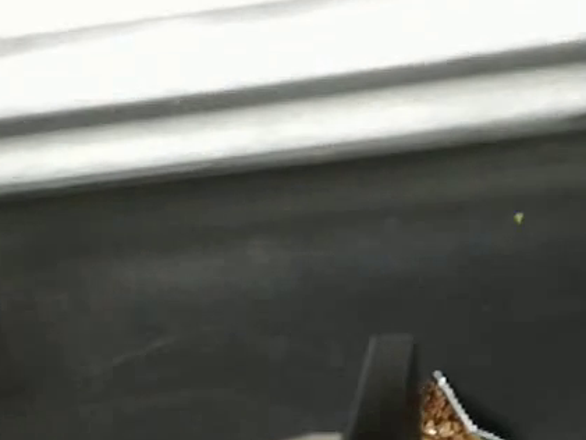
How much extra distance from the camera does the spot at pixel <181, 393> have compared with the spot at pixel <464, 109>? Use centimetres.

About 18.0 cm.

what is distance of the spot at pixel <248, 242> to the camera
Use centimetres.

Looks like 42.9 cm.

Answer this for the image: the spot at pixel <13, 347> closer to the camera than the spot at pixel <556, 233>?

No

Which of the two, the spot at pixel <529, 49> or the spot at pixel <189, 281>, is further from the camera?

the spot at pixel <189, 281>

